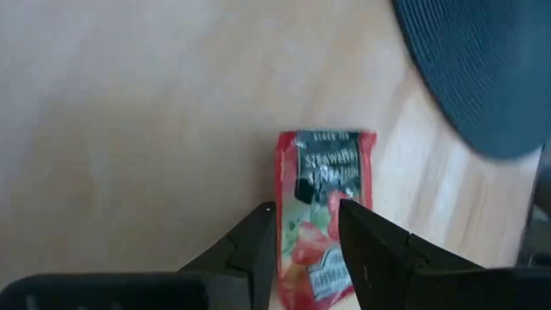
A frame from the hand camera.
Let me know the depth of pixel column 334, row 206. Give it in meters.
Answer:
approximately 0.109 meters
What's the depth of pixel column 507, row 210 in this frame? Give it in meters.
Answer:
approximately 0.233 meters
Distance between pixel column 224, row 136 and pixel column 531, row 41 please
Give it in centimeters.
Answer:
approximately 28.5 centimeters
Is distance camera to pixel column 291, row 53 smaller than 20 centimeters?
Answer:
yes
